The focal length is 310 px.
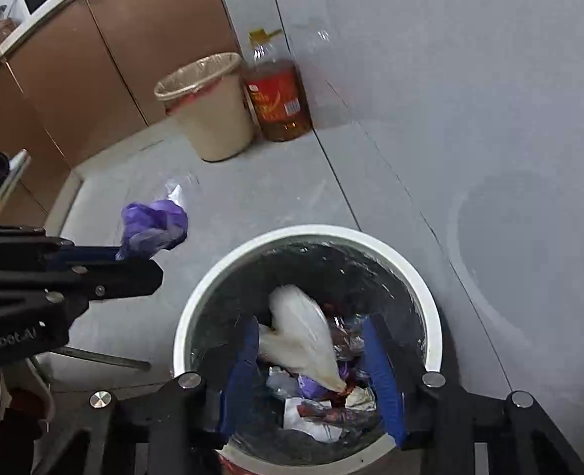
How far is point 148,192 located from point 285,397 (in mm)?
843

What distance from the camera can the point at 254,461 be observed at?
19.7 cm

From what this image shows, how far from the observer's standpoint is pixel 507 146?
11.2 cm

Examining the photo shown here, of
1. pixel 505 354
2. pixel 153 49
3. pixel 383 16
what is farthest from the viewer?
pixel 153 49

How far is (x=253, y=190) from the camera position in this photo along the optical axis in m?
0.816

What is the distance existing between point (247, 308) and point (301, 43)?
21.69 inches

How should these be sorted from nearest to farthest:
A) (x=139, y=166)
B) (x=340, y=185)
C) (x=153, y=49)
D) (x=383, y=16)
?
1. (x=383, y=16)
2. (x=340, y=185)
3. (x=153, y=49)
4. (x=139, y=166)

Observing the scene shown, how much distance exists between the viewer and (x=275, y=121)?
877 mm

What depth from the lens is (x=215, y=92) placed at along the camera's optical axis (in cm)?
75.7

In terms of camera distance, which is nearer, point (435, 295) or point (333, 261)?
point (435, 295)

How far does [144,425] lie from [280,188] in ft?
2.484

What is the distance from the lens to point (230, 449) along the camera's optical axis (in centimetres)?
20.5

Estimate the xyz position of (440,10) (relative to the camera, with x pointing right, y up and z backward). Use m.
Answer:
(0.075, 0.120, -0.114)

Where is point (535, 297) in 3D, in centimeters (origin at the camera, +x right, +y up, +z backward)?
(12.2, -3.0, -11.7)

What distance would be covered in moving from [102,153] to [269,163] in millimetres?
828

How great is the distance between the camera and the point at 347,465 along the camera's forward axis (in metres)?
0.182

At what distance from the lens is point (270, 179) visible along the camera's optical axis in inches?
32.56

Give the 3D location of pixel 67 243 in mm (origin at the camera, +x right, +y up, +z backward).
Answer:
(-126, -3, -139)

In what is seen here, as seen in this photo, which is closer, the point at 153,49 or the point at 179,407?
the point at 179,407

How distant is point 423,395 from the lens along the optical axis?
0.068 m

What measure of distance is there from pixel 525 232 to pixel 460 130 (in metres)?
0.070

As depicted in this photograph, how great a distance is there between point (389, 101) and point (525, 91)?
0.554 feet

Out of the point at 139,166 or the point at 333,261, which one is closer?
the point at 333,261
